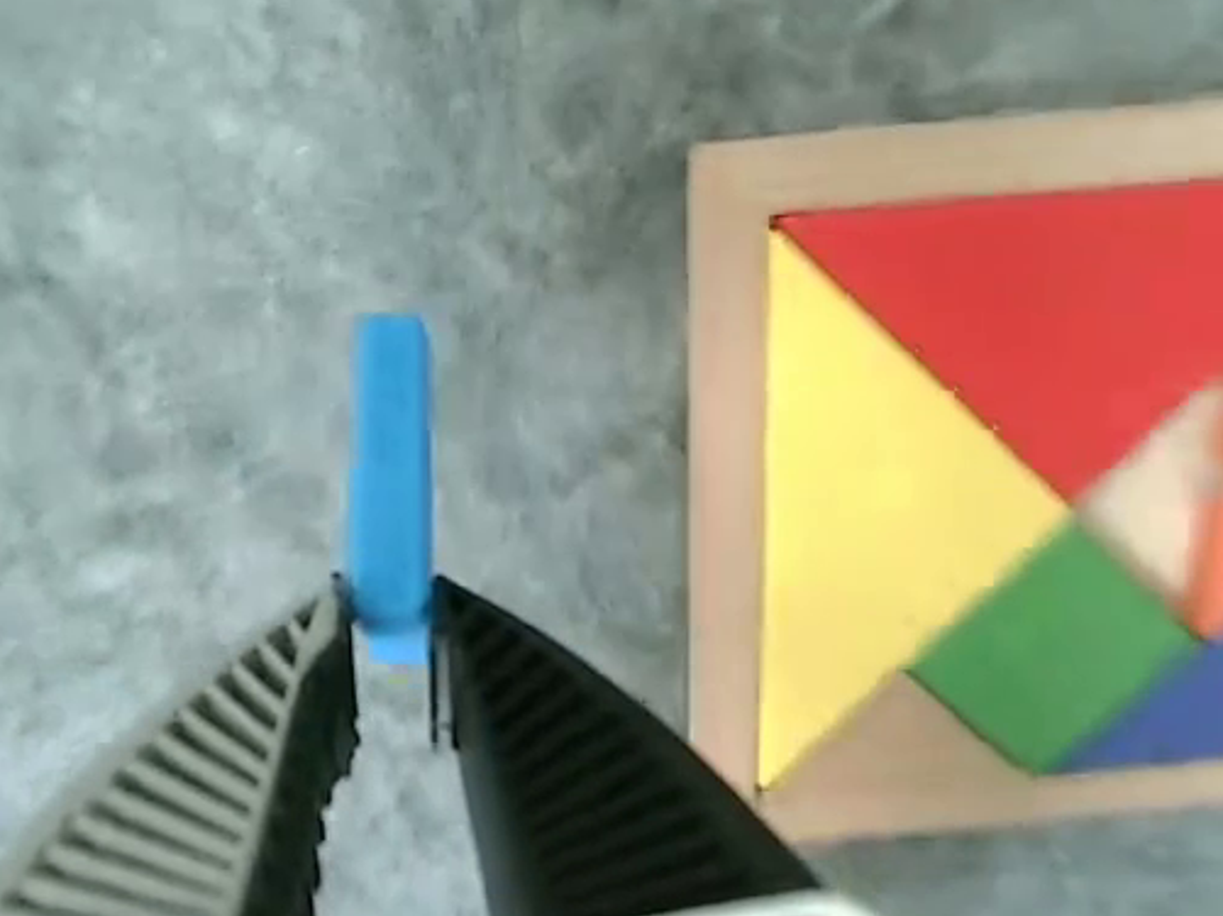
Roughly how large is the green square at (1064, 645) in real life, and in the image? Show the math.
Physical size ≈ 3.5 cm
Endpoints: (972, 727), (1137, 581)
Size in the image = sqrt((1137 - 972)^2 + (727 - 581)^2) = 220 px
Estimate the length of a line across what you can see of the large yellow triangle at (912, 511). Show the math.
Physical size ≈ 4.5 cm
Endpoints: (766, 509), (1063, 515)
Size in the image = sqrt((1063 - 766)^2 + (515 - 509)^2) = 297 px
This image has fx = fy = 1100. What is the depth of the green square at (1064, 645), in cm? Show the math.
Depth = focal length * physical size / size in the image = 1100 * 3.5 / 220 = 17.5 cm
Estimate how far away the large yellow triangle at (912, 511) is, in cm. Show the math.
Depth = focal length * physical size / size in the image = 1100 * 4.5 / 297 = 16.7 cm
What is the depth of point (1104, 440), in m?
0.17
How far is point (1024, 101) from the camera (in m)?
0.15
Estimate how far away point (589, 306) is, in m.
0.17
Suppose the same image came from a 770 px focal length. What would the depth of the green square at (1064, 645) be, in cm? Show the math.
Depth = focal length * physical size / size in the image = 770 * 3.5 / 220 = 12.2 cm
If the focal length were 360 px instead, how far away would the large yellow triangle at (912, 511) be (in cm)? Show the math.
Depth = focal length * physical size / size in the image = 360 * 4.5 / 297 = 5.5 cm
